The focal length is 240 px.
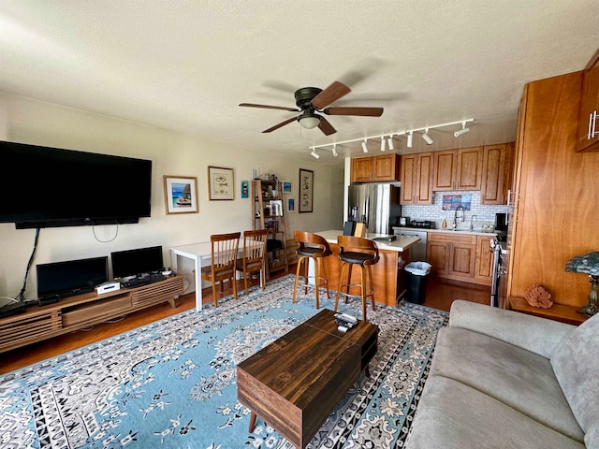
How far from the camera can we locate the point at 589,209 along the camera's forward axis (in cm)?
179

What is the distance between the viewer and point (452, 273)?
4.34 metres

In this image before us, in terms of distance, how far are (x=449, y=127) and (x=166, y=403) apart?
4070mm

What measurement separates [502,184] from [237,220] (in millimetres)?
4553

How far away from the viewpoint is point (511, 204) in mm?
2205

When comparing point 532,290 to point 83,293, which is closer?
point 532,290

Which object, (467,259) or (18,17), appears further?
(467,259)

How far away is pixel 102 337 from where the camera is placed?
250 cm

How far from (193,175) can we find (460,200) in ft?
15.9

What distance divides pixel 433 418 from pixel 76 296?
10.6ft

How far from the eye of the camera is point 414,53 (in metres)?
1.60

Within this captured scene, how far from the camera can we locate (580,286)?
185 cm

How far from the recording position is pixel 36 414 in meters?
1.58

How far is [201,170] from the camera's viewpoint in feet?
12.4

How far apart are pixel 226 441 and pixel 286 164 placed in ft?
15.1

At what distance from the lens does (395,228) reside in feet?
16.0

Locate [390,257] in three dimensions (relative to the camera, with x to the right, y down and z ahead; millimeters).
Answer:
(1186, 432, 3131)

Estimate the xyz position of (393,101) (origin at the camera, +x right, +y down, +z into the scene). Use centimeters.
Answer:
(92, -120, 235)

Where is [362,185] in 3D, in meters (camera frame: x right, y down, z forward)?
(1.31, -0.80, 4.99)

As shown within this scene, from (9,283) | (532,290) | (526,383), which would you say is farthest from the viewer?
(9,283)

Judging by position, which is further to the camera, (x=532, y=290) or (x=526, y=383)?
(x=532, y=290)

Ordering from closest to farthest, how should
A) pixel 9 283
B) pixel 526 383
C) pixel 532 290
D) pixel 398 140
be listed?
pixel 526 383, pixel 532 290, pixel 9 283, pixel 398 140

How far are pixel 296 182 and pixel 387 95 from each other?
336 cm
